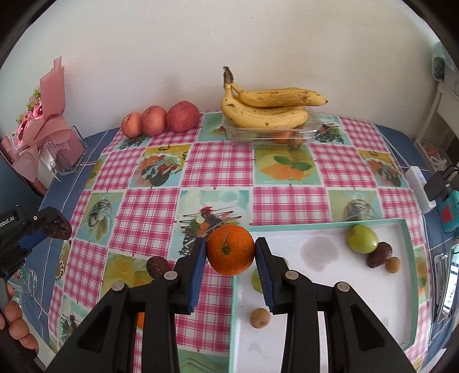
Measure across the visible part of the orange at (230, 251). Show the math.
Physical span: about 3.5 cm
Edge pixels: (230, 224), (230, 275)
Span in the image = 275 - 224 = 51 px
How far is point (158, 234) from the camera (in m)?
0.26
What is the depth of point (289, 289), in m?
0.07
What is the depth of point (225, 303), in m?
0.20
